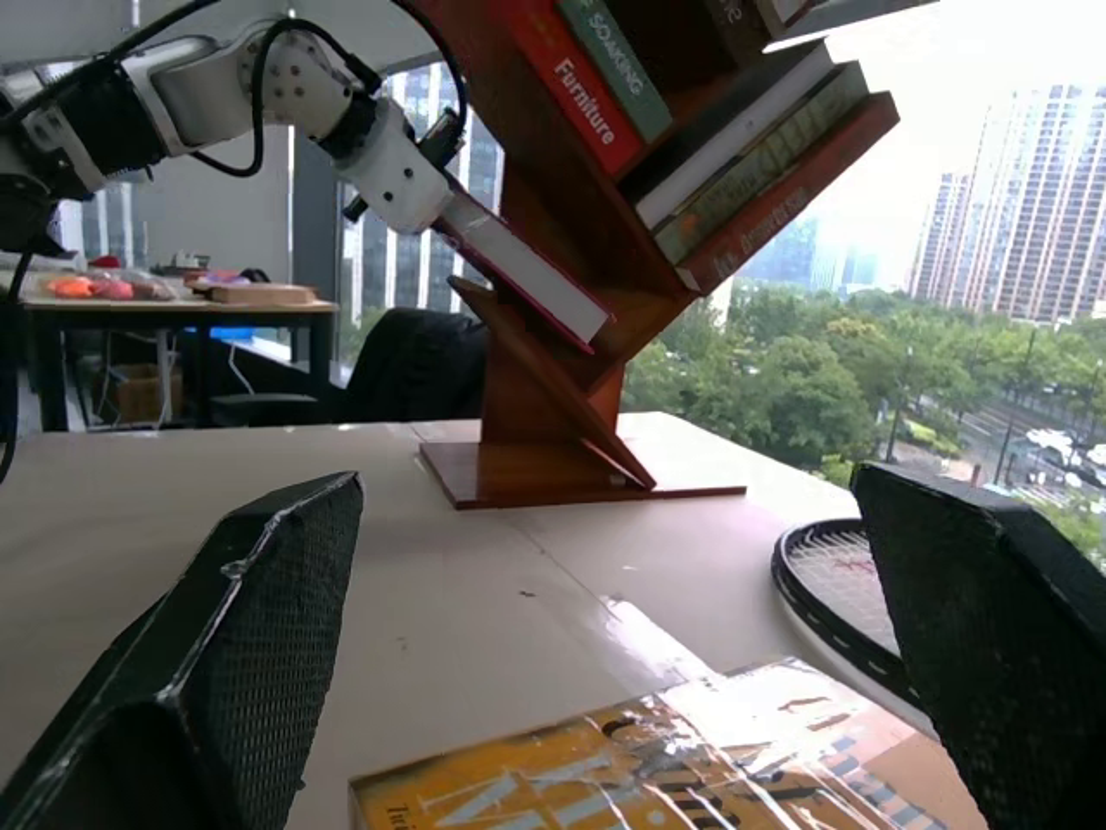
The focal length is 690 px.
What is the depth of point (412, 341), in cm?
99.2
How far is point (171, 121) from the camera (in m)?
0.384
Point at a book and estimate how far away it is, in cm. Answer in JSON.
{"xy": [728, 249], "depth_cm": 53.2}
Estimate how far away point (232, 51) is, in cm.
38.0
